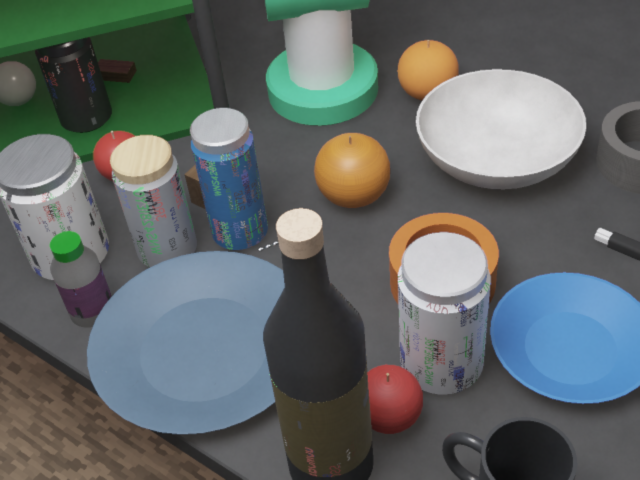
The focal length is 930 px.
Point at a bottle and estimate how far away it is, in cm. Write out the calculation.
Position in the image: (78, 278)
Endpoints: (57, 287), (101, 269)
Size in the image = √((101 - 57)² + (287 - 269)²) = 48 px
Real size ≈ 4.6 cm
Depth = focal length · real size / size in the image = 930 · 4.6 / 48 = 89.1 cm
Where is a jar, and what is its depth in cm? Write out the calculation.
Position in the image: (229, 178)
Endpoints: (200, 184), (258, 173)
Size in the image = √((258 - 200)² + (184 - 173)²) = 59 px
Real size ≈ 6.0 cm
Depth = focal length · real size / size in the image = 930 · 6.0 / 59 = 94.6 cm
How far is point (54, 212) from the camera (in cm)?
92.7
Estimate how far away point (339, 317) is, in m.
0.66
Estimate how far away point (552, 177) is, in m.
1.05
